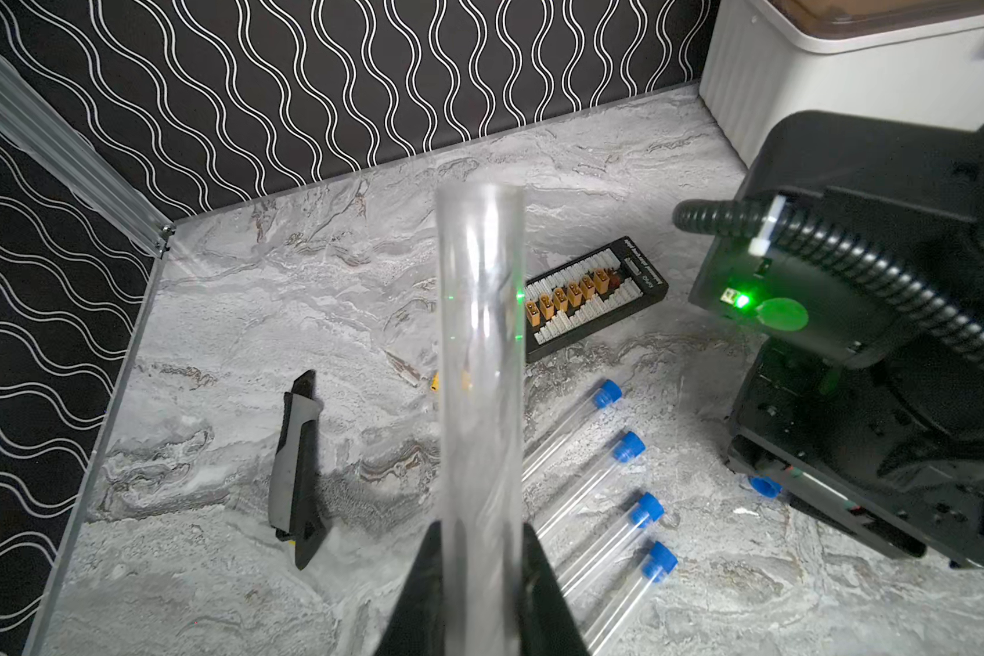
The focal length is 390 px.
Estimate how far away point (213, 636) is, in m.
0.274
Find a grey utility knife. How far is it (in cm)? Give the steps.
Location: (299, 465)
Edge pixels: (290, 389), (302, 568)
Span in pixels = √((302 - 290)² + (568 - 389)²) = 179 px
Physical span ≈ 13.7 cm
Distance from the camera = focal length × physical span / span in pixels = 390 × 13.7 / 179 = 29.8 cm
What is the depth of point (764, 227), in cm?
11.4
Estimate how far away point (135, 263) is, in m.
0.509
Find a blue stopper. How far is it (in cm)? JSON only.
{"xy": [629, 446], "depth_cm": 28.9}
